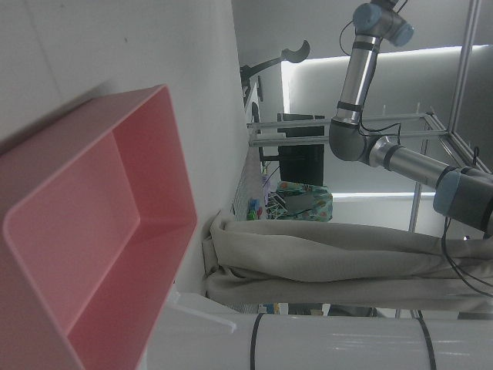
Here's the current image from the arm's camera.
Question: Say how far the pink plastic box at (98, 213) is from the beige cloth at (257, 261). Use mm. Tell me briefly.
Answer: Around 499 mm, point to point.

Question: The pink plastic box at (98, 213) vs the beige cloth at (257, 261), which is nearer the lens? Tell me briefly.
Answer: The pink plastic box, by the look of it.

